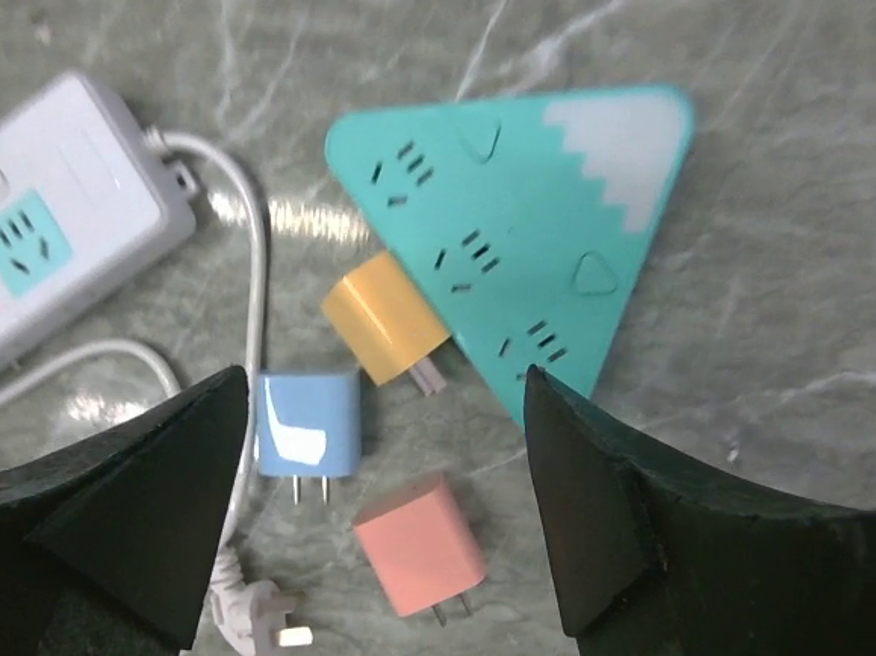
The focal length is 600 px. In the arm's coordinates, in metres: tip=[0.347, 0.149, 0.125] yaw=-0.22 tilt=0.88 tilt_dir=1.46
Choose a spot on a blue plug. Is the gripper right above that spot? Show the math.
Blue plug: at (309, 410)
Spot straight below the gripper: (414, 358)
Offset right in the image: about -0.045 m
Offset up in the image: about -0.023 m
Image right, in the arm's axes = (cos(yaw), sin(yaw)) = (cos(-0.22), sin(-0.22)) = (0.976, -0.218)
Image up, in the arm's axes = (-sin(yaw), cos(yaw)) = (0.218, 0.976)
Move = offset right * image right + offset up * image up = -0.045 * (0.976, -0.218) + (-0.023) * (0.218, 0.976) = (-0.049, -0.013) m
Target = tip + move = (0.347, 0.149) + (-0.049, -0.013) = (0.298, 0.136) m
Length of the move = sqrt((-0.049)^2 + (-0.013)^2) = 0.051 m
Lined up (within 0.02 m)? 0.051 >= 0.02, so no
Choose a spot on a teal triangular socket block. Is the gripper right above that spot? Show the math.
Teal triangular socket block: at (518, 206)
Spot straight below the gripper: (414, 358)
Offset right in the image: about 0.038 m
Offset up in the image: about 0.056 m
Image right, in the arm's axes = (cos(yaw), sin(yaw)) = (cos(-0.22), sin(-0.22)) = (0.976, -0.218)
Image up, in the arm's axes = (-sin(yaw), cos(yaw)) = (0.218, 0.976)
Move = offset right * image right + offset up * image up = 0.038 * (0.976, -0.218) + 0.056 * (0.218, 0.976) = (0.049, 0.046) m
Target = tip + move = (0.347, 0.149) + (0.049, 0.046) = (0.396, 0.195) m
Length of the move = sqrt(0.049^2 + 0.046^2) = 0.067 m
Lined up (within 0.02 m)? 0.067 >= 0.02, so no
